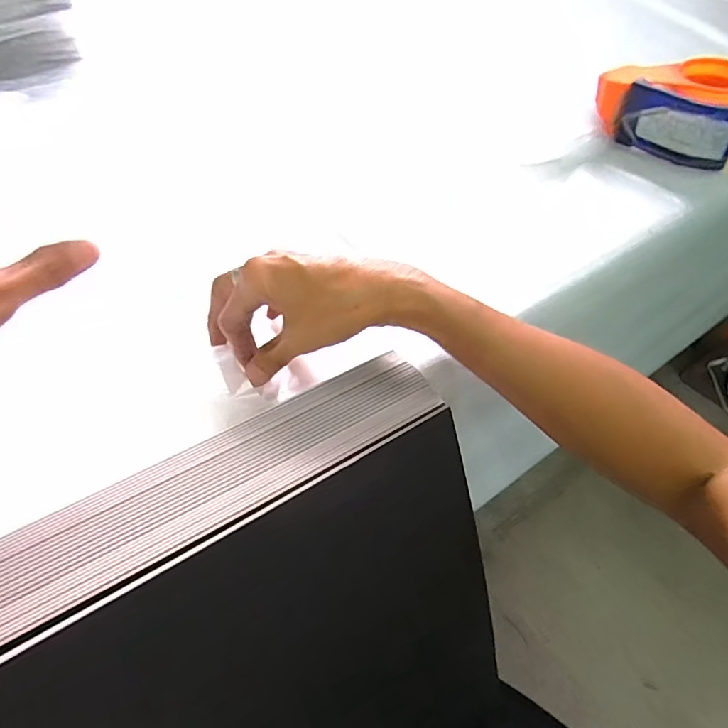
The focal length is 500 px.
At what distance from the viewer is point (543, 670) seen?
2.984ft

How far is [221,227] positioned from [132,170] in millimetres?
115

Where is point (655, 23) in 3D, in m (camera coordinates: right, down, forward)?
(0.460, -0.520, 0.805)

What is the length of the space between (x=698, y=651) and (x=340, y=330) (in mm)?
1078

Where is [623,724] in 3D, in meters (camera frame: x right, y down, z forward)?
(0.492, 0.685, 0.825)

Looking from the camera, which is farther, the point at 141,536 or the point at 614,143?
the point at 614,143

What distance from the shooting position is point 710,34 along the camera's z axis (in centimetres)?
72.9

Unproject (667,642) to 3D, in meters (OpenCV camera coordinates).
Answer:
(0.634, 0.584, 0.918)

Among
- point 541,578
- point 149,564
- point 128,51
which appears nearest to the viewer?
point 149,564

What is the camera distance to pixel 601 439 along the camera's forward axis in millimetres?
284

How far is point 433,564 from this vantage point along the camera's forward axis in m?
0.514

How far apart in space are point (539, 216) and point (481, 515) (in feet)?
2.497

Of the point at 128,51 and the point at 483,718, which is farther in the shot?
the point at 128,51

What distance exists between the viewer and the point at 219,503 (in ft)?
0.842

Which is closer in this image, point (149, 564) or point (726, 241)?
point (149, 564)

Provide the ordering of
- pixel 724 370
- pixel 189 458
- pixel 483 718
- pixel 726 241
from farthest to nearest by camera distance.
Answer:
pixel 724 370 > pixel 726 241 > pixel 483 718 > pixel 189 458

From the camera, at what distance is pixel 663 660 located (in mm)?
917

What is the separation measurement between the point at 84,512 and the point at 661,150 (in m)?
0.593

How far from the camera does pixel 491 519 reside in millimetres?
1154

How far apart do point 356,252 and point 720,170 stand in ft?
1.547

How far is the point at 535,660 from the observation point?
924 mm

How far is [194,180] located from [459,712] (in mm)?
714

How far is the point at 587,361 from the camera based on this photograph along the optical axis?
276 millimetres
